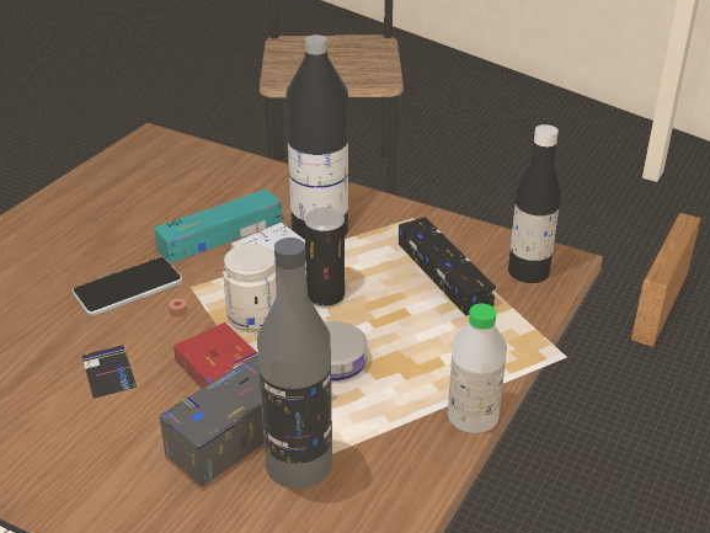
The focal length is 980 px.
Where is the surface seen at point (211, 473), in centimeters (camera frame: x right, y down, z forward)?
(-16.0, 22.9, 109.4)

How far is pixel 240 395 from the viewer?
3.667ft

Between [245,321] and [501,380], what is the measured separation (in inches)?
14.19

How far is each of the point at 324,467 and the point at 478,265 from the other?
1.517 ft

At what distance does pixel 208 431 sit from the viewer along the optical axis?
3.518 ft

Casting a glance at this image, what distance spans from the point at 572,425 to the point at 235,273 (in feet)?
4.69

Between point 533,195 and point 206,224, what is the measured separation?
480 millimetres

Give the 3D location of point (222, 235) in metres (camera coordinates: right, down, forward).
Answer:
(-0.199, -0.046, 1.466)

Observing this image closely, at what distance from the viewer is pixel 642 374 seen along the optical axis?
2.60 meters

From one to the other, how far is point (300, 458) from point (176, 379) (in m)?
0.25

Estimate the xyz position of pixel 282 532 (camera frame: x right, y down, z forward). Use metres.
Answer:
(-0.077, 0.281, 1.044)

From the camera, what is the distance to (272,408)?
1030mm

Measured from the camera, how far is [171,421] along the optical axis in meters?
1.08

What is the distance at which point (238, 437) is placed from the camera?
1103 millimetres

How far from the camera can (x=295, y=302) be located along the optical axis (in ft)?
3.17

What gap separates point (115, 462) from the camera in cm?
112.4

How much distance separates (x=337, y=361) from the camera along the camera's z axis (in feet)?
3.97
